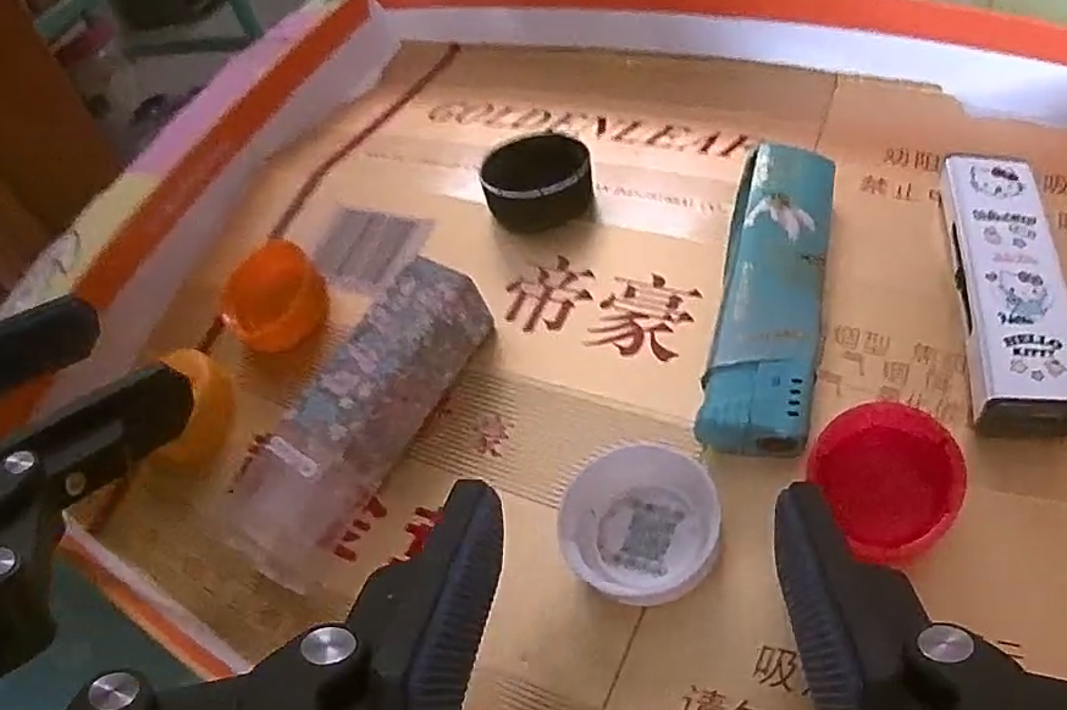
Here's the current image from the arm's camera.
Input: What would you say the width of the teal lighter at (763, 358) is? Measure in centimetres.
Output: Just about 2.1 cm.
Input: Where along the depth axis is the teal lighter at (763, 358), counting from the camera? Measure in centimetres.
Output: 15.0 cm.
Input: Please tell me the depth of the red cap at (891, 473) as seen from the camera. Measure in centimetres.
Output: The depth is 13.5 cm.
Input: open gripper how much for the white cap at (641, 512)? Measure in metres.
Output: 0.030 m wide.
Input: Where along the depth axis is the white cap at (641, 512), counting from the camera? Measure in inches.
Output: Depth: 5.6 in.
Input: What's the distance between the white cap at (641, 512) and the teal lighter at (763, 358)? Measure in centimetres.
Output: approx 3.9 cm
